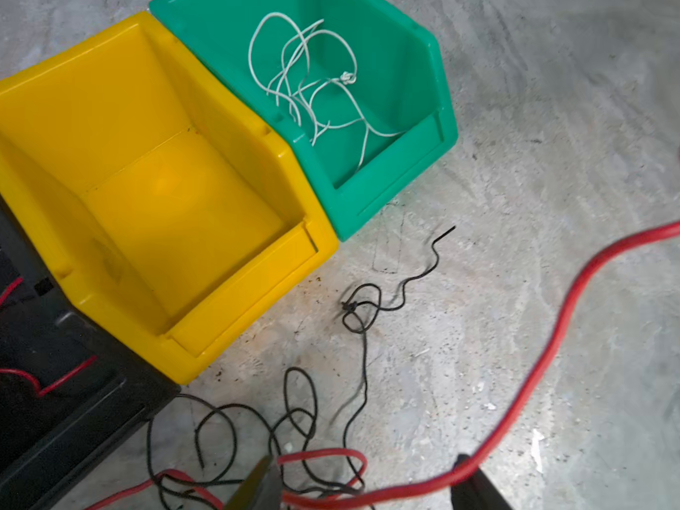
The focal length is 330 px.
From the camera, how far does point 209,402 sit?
20.8cm

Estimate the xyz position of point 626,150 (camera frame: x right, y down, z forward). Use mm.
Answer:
(252, -86, 279)

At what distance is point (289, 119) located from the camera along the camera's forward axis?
189 mm

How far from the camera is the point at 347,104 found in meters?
0.297

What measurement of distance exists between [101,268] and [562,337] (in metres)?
0.284

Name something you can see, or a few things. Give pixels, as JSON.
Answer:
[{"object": "long red cable", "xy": [579, 291]}]

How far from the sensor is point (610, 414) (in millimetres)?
197

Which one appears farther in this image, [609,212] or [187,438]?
[609,212]

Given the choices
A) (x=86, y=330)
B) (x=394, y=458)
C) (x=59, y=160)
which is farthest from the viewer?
(x=59, y=160)

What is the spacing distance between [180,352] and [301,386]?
74mm

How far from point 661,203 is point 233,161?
34.4 cm

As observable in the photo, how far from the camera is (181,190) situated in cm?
26.6

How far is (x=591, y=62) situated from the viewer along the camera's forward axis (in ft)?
1.051

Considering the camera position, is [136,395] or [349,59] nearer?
[136,395]

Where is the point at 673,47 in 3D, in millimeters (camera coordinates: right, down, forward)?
(342, -198, 328)

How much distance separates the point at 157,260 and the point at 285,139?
12.9 cm

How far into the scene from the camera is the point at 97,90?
230 mm

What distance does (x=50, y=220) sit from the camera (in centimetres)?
17.0
